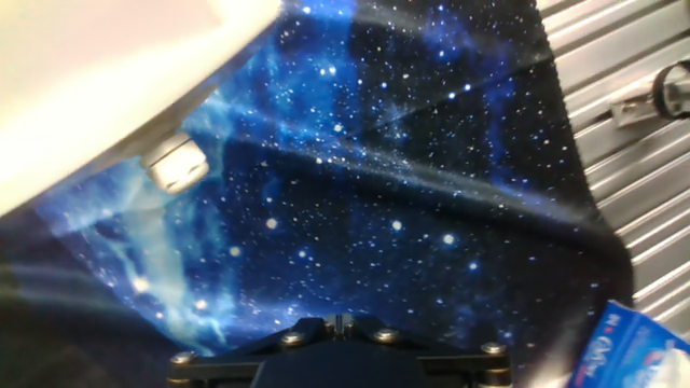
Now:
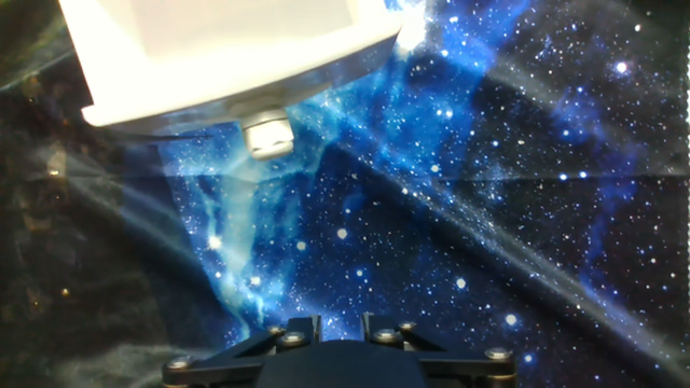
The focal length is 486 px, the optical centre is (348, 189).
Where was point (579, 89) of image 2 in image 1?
[440, 8]
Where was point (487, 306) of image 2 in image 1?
[425, 236]
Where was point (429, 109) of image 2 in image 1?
[312, 71]
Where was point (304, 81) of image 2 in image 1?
[194, 93]
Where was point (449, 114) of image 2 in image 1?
[332, 71]
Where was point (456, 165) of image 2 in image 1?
[356, 118]
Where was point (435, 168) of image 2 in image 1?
[337, 128]
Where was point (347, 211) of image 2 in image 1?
[269, 200]
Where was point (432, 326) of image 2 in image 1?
[385, 273]
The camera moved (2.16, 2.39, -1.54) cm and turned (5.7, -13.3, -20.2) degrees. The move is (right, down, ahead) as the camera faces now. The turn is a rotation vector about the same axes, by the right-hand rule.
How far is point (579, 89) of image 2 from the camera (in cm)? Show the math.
Match in image 1: (440, 8)
Lens distortion: small
Without the rotation = (440, 8) rotated by (-5.7, 13.3, 20.2) degrees = (612, 112)
Parallax in x = 612 − 579 = 33 px
Pixels from centre = 612 − 348 = 264 px
Depth = (focal length × move right − pixels from centre × move ahead) ÷ parallax = (486 × 2.16 − 264 × (-1.54)) ÷ 33 = (1049.76 − (-406.56)) ÷ 33 = 1456.32 ÷ 33 = 44.1 cm
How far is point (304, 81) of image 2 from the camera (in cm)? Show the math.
Match in image 1: (194, 93)
Lens distortion: small
Without the rotation = (194, 93) rotated by (-5.7, 13.3, 20.2) degrees = (343, 119)
Parallax in x = 343 − 304 = 39 px
Pixels from centre = 343 − 348 = -5 px
Depth = (focal length × move right − pixels from centre × move ahead) ÷ parallax = (486 × 2.16 − (-5) × (-1.54)) ÷ 39 = (1049.76 − 7.7) ÷ 39 = 1042.06 ÷ 39 = 26.7 cm
